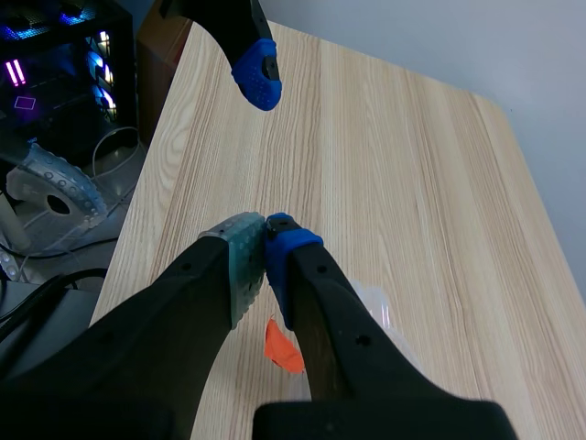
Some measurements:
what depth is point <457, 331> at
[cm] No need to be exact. About 40 cm
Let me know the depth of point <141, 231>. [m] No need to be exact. About 0.34 m
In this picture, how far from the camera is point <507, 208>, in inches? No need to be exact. About 22 in
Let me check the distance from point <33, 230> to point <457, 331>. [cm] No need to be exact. About 116 cm
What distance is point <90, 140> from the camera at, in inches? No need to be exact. About 45 in
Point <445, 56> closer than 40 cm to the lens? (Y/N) N
